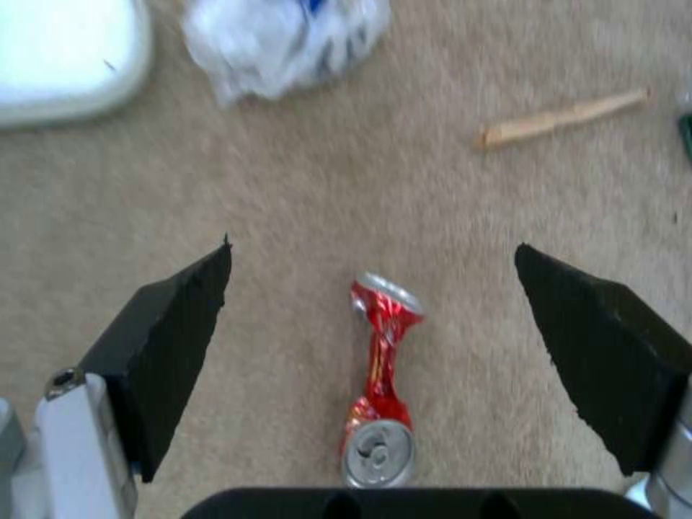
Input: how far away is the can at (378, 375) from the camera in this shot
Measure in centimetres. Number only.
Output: 24.9
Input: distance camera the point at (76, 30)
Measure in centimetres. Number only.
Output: 21.2
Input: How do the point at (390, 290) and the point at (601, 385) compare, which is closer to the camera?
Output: point at (601, 385)
